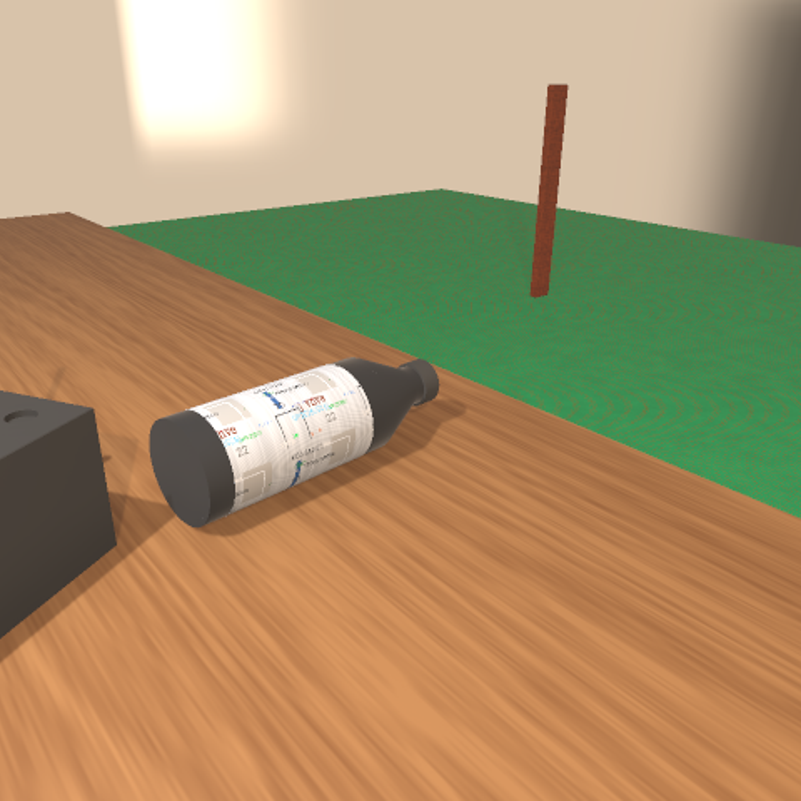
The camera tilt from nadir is 66°.
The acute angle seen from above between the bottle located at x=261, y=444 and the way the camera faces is 44°.
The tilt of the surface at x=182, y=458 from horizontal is 90°.
